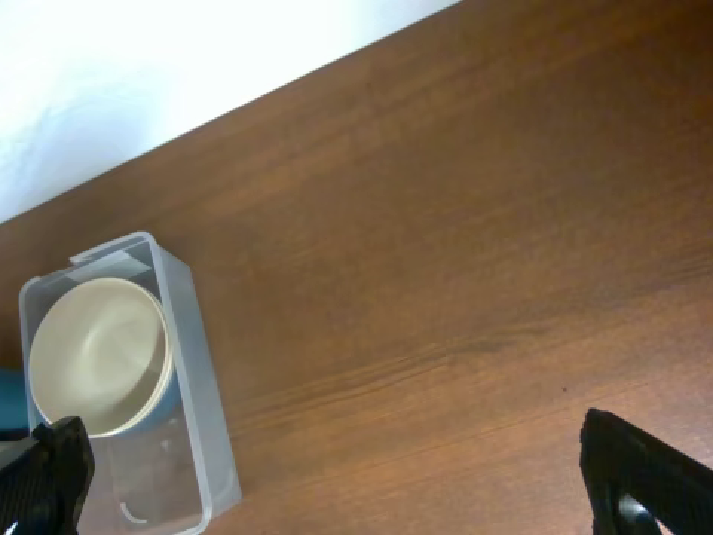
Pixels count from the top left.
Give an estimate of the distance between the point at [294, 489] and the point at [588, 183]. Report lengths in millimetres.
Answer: 453
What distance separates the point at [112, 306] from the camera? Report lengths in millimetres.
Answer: 555
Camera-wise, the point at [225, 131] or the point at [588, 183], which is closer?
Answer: point at [588, 183]
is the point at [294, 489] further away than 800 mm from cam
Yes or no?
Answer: no
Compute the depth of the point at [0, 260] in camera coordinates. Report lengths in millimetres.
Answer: 685
